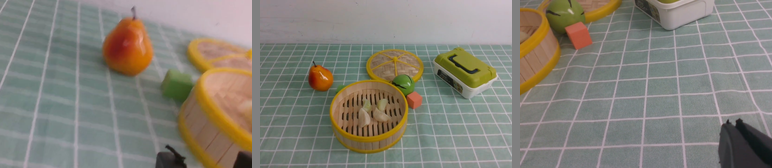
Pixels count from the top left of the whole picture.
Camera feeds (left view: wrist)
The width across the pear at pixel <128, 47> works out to 7 cm.
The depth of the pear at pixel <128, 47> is 43 cm.
